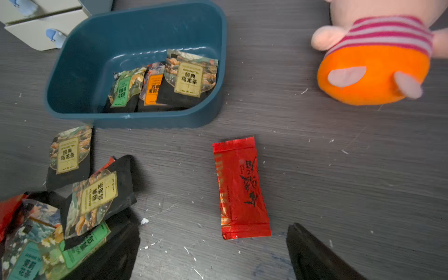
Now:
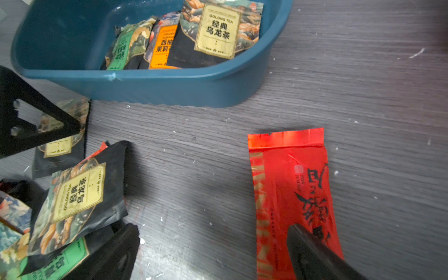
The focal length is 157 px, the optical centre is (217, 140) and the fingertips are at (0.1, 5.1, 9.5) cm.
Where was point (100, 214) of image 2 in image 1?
[117, 204]
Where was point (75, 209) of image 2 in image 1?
[98, 204]
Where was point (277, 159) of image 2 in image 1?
[230, 157]
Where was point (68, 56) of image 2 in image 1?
[80, 97]
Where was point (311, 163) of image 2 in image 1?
[248, 157]
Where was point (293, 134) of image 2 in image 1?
[238, 141]
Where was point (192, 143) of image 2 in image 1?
[178, 152]
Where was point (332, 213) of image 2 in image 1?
[258, 183]
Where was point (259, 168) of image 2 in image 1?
[219, 163]
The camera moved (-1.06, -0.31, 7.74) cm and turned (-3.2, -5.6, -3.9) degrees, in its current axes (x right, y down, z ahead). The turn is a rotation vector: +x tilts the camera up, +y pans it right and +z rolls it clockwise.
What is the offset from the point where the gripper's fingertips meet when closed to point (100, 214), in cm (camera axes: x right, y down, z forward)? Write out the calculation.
Match in image 1: (117, 204)
Lens distortion: small
Corrected for the turn = (117, 204) rotated by (3.2, 5.6, 3.9) degrees = (136, 185)
Parallax in x = 136 − 100 = 36 px
Pixels from centre = 136 − 217 = -81 px
Depth = (focal length × move right − pixels from centre × move ahead) / parallax = (157 × (-1.06) − (-81) × 7.74) / 36 = (-166.42 − (-626.94)) / 36 = 460.52 / 36 = 12.8 cm
Right of the camera ≈ -9.5 cm
Down from the camera ≈ 5.6 cm
From the fingertips = (right, down, depth) − fingertips = (-9.5, 5.6, 12.8) − (0.1, 5.1, 9.5) = (-9.6, 0.5, 3.3) cm
Between the fingers? no
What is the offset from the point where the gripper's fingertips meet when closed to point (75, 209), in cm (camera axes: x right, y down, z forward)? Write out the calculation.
Match in image 1: (98, 204)
Lens distortion: small
Corrected for the turn = (98, 204) rotated by (3.2, 5.6, 3.9) degrees = (119, 183)
Parallax in x = 119 − 75 = 44 px
Pixels from centre = 119 − 217 = -98 px
Depth = (focal length × move right − pixels from centre × move ahead) / parallax = (157 × (-1.06) − (-98) × 7.74) / 44 = (-166.42 − (-758.52)) / 44 = 592.1 / 44 = 13.5 cm
Right of the camera ≈ -12.2 cm
Down from the camera ≈ 5.5 cm
From the fingertips = (right, down, depth) − fingertips = (-12.2, 5.5, 13.5) − (0.1, 5.1, 9.5) = (-12.3, 0.4, 4.0) cm
Between the fingers? no
